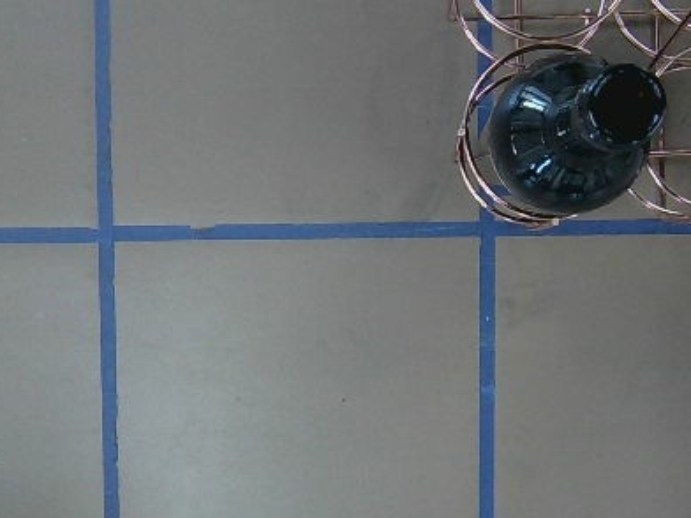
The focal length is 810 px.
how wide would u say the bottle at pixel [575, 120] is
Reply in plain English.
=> The bottle at pixel [575, 120] is approximately 69 millimetres in width.
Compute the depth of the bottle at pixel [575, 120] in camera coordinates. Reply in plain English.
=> Measured from the camera, the bottle at pixel [575, 120] is 283 millimetres away.
